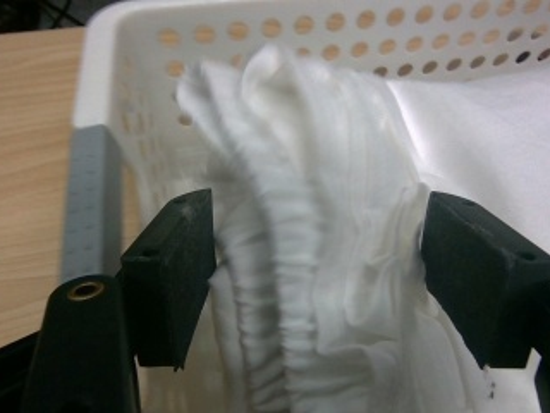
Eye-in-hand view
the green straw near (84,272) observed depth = Green straw not visible
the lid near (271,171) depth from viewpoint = Not in frame
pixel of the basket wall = (105,69)
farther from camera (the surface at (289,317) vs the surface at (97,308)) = The surface at (289,317)
